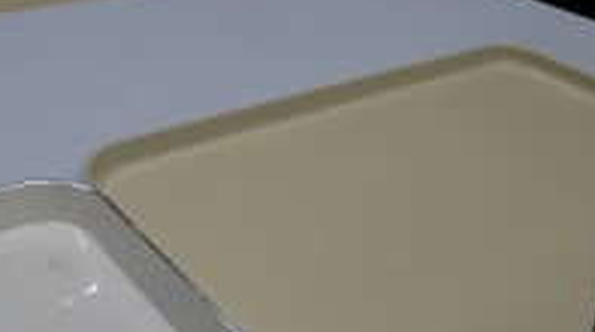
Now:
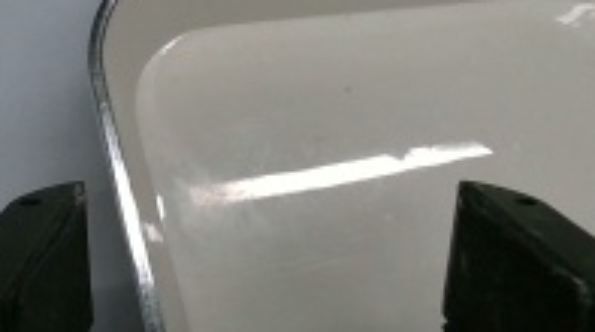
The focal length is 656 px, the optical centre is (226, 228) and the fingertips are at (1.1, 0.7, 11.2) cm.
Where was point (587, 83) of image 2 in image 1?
[38, 262]
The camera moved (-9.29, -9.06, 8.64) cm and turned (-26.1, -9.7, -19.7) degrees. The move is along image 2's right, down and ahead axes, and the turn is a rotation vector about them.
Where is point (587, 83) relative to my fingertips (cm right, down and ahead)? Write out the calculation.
Match in image 1: (38, 262)
Lens distortion: small
With the camera's turn undone = (38, 262) rotated by (26.1, 9.7, 19.7) degrees = (194, -96)
Parallax in x = 194 - 587 = -393 px
Pixels from centre = 194 - 226 = -32 px
Depth = (focal length × move right - pixels from centre × move ahead) / parallax = (656 × (-9.29) - (-32) × 8.64) / (-393) = (-6094.24 - (-276.48)) / (-393) = -5817.76 / (-393) = 14.8 cm
Right of the camera = (x - centre x) × depth / focal length = (587 - 226) × 14.8 / 656 = 8.1 cm
Down from the camera = (y - centre y) × depth / focal length = (83 - 228) × 14.8 / 656 = -3.3 cm
Offset = (right, down, depth) - fingertips = (8.1, -3.3, 14.8) - (1.1, 0.7, 11.2) = (7.0, -4.0, 3.6) cm
Between the fingers? no
